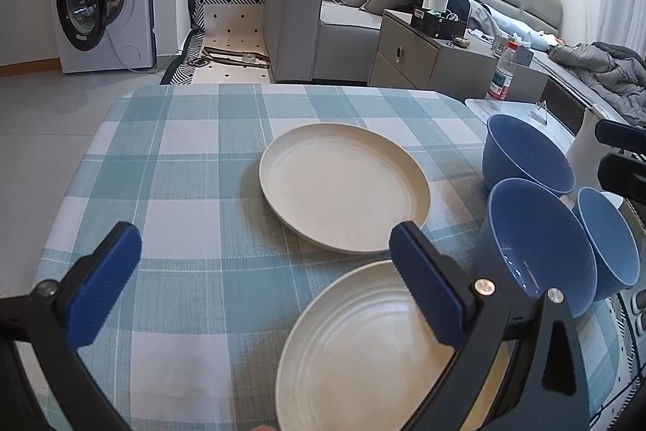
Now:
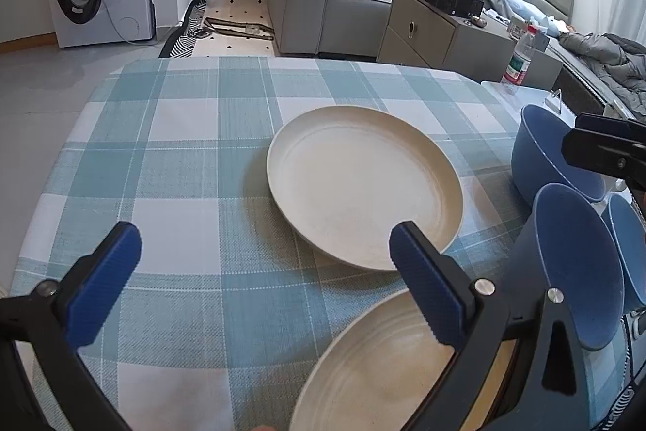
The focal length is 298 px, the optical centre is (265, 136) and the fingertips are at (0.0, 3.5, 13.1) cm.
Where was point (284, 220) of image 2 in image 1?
[274, 215]
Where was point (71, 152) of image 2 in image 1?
[91, 163]
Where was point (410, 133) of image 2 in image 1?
[385, 145]
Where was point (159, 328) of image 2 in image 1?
[169, 302]
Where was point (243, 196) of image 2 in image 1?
[240, 197]
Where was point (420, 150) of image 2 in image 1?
[394, 159]
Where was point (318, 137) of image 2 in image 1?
[305, 149]
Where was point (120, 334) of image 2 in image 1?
[135, 306]
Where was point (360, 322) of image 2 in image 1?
[332, 290]
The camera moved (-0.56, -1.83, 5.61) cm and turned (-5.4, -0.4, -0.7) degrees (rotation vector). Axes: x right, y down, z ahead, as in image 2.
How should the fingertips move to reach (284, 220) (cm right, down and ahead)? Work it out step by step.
Same point in image 1: (274, 215)
Lens distortion: small
With the camera's turn undone = (274, 215) rotated by (5.4, 0.4, 0.7) degrees = (275, 186)
Parallax in y = 186 - 220 = -34 px
Pixels from centre = 186 - 136 = 50 px
Depth = (focal length · move down - pixels from centre · move ahead) / parallax = (298 · (-1.83) - 50 · 5.61) / (-34) = (-545.34 - 280.5) / (-34) = -825.84 / (-34) = 24.3 cm
Right of the camera ≈ 1.6 cm
Down from the camera ≈ 7.0 cm
From the fingertips = (right, down, depth) - fingertips = (1.6, 7.0, 24.3) - (0.0, 3.5, 13.1) = (1.6, 3.5, 11.2) cm
Between the fingers? no
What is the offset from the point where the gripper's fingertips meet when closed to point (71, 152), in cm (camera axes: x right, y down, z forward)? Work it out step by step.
Same point in image 1: (91, 163)
Lens distortion: too large to triangulate
Depth ≈ 27.7 cm
Right of the camera ≈ -21.4 cm
Down from the camera ≈ 1.8 cm
From the fingertips = (right, down, depth) - fingertips = (-21.4, 1.8, 27.7) - (0.0, 3.5, 13.1) = (-21.4, -1.7, 14.6) cm
Between the fingers? no
